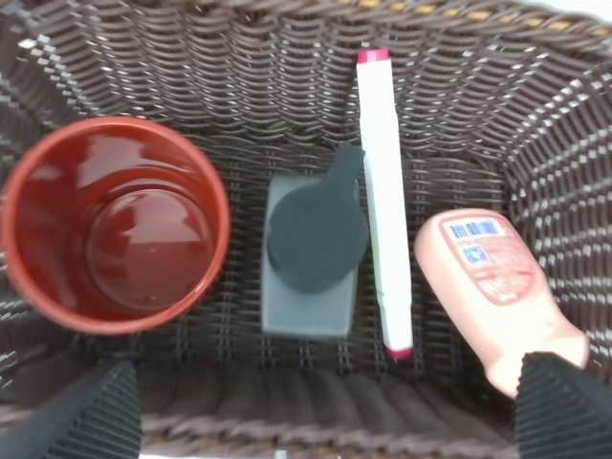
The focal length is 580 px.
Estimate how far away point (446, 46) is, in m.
0.25
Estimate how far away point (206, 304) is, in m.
0.30
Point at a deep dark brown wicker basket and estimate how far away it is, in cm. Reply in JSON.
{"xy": [504, 93], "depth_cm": 27.7}
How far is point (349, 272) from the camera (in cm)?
17.3
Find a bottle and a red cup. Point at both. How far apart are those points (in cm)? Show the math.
Bottle: at (481, 270), depth ≈ 25.2 cm
Red cup: at (116, 224), depth ≈ 30.1 cm
Gap in the image plane ≈ 17.6 cm
Depth gap = 30.1 - 25.2 = 4.9 cm
Total distance = sqrt(gap in the image plane^2 + depth gap^2) = sqrt(17.6^2 + 4.9^2) = 18.3 cm
